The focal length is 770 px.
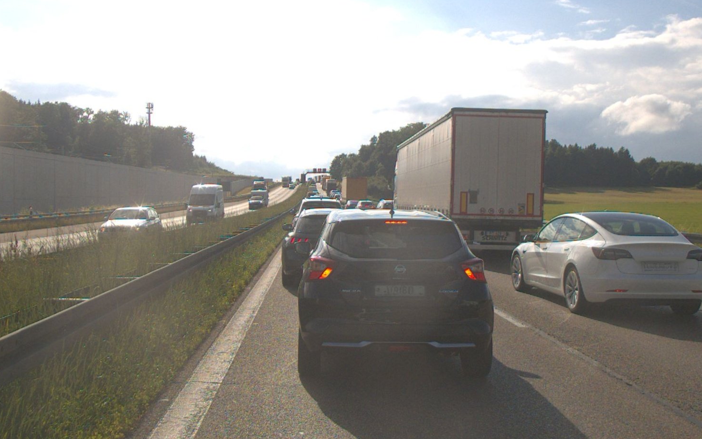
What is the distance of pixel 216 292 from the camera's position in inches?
429

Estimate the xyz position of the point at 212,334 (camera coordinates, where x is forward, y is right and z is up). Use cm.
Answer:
(927, -166, -132)

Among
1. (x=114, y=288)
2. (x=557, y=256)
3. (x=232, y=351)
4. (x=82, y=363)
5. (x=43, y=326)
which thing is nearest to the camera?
(x=43, y=326)

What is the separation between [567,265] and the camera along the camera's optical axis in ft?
38.6

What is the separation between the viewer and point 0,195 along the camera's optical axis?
6027 centimetres

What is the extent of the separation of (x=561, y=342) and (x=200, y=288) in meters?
4.55

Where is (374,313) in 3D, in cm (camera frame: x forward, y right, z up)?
(649, 20, -75)

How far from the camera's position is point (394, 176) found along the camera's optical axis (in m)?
37.0

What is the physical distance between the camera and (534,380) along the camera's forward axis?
6788 millimetres

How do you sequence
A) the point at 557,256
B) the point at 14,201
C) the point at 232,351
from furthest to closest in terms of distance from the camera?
the point at 14,201 → the point at 557,256 → the point at 232,351

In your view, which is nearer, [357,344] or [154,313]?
[357,344]

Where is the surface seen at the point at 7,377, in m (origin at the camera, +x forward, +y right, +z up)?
(4.43, -1.98, -0.87)

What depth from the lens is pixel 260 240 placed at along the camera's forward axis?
2390cm

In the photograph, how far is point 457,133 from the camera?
69.0ft

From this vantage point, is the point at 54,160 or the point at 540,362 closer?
the point at 540,362

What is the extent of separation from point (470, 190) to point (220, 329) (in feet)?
41.3

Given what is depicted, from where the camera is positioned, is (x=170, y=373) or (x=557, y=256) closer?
(x=170, y=373)

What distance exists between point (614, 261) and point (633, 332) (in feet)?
4.27

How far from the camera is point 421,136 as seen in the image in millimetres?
27314

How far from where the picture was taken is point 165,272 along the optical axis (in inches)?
364

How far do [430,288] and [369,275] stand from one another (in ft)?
1.76

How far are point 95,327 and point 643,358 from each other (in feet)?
17.6

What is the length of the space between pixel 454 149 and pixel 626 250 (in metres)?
10.6
